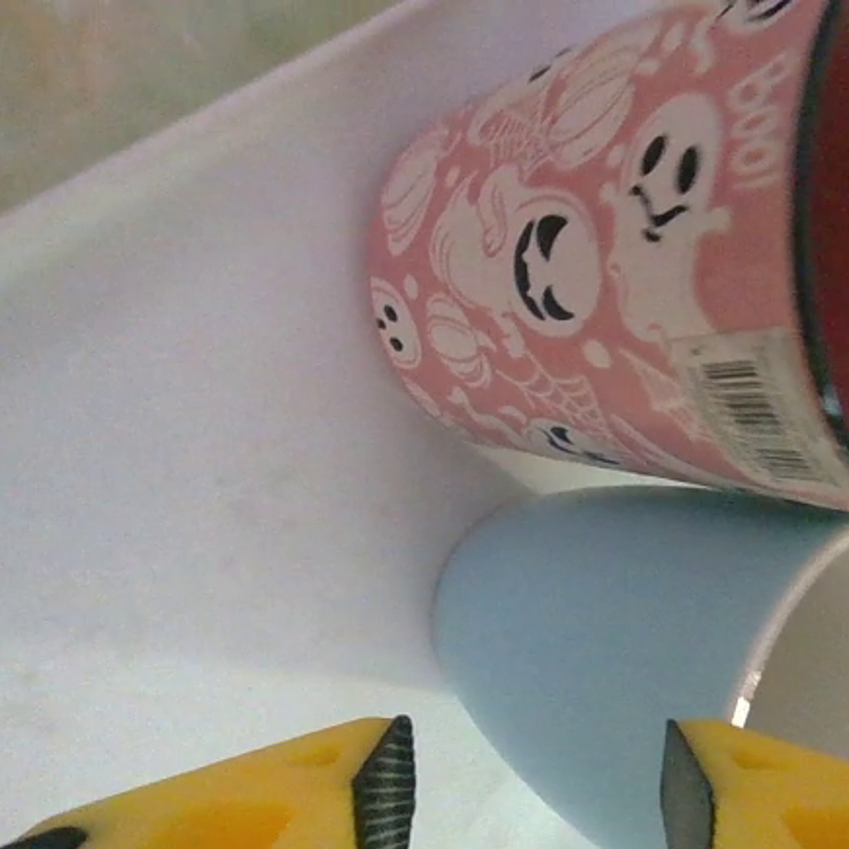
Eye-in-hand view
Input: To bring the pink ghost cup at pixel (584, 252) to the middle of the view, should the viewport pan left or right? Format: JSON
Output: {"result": "right"}
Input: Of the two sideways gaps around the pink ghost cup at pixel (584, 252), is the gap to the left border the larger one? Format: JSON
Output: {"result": "yes"}
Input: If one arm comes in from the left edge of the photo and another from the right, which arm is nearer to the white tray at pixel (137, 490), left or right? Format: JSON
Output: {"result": "left"}
